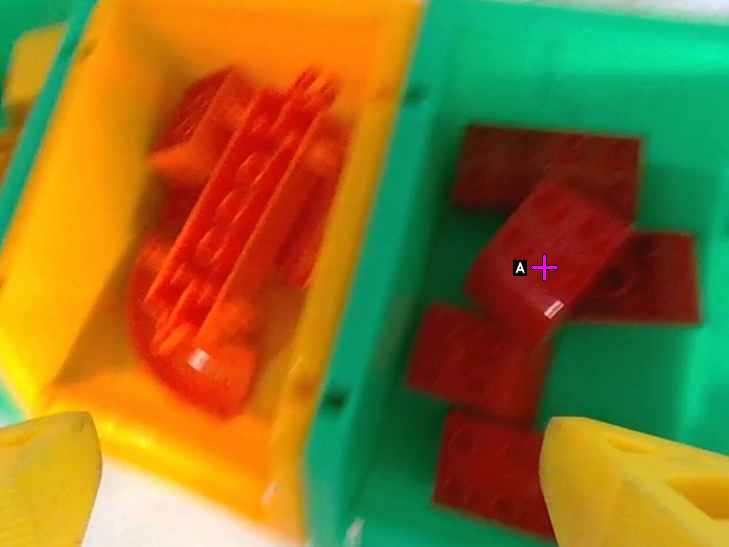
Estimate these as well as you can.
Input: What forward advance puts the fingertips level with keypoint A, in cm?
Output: 8.6 cm
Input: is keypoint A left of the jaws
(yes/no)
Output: no
